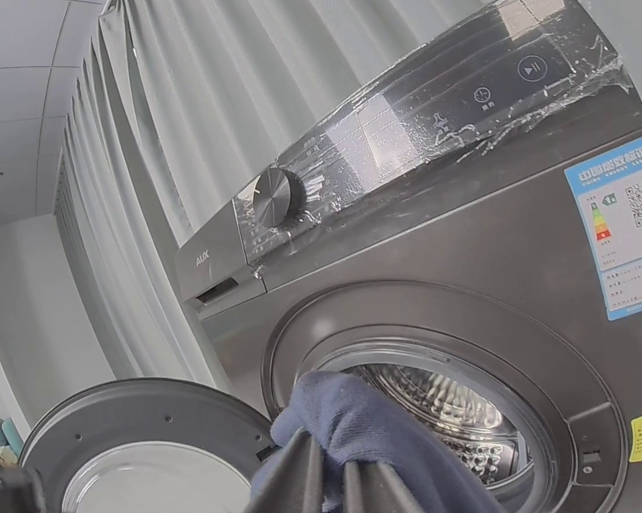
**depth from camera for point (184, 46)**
1.096 m.

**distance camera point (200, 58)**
1.036 m.

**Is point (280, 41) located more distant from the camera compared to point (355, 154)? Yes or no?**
Yes.

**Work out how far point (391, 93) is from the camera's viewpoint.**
0.213 m.

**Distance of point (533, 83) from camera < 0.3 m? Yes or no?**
Yes.

